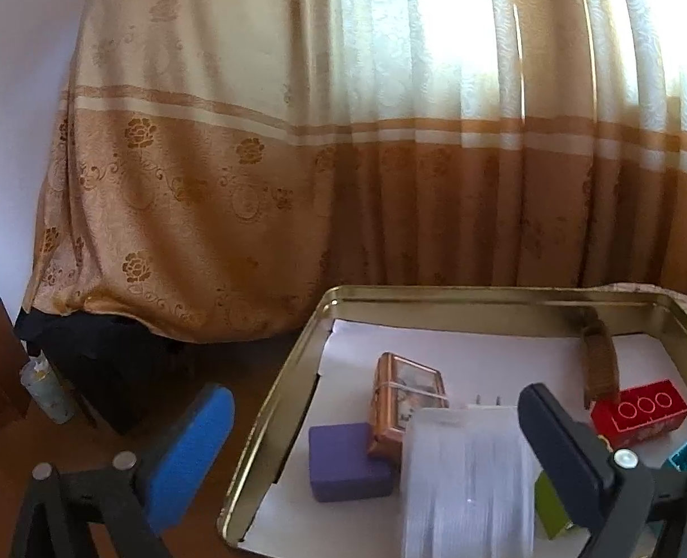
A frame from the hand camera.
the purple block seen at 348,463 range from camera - 6 inches
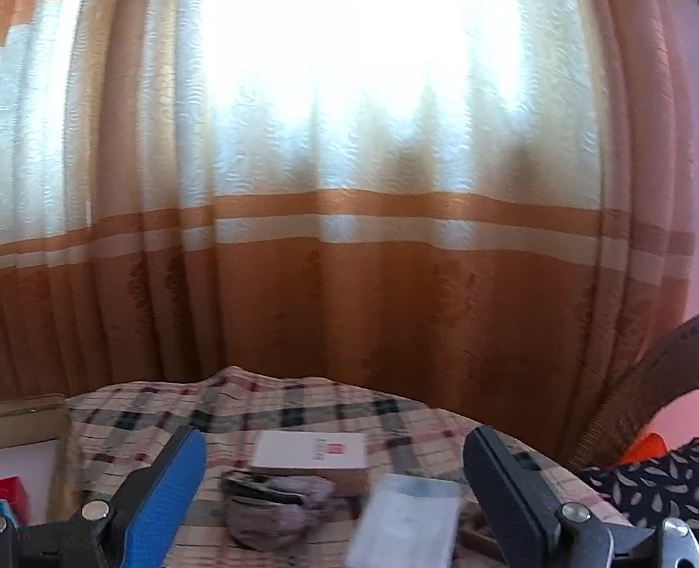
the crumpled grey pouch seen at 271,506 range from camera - 7 inches
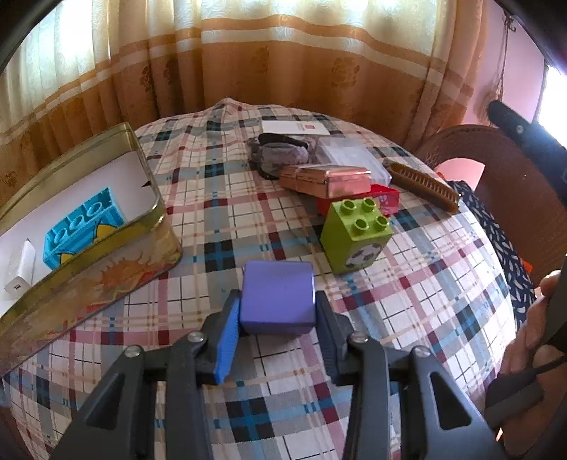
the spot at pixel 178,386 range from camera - 2 inches
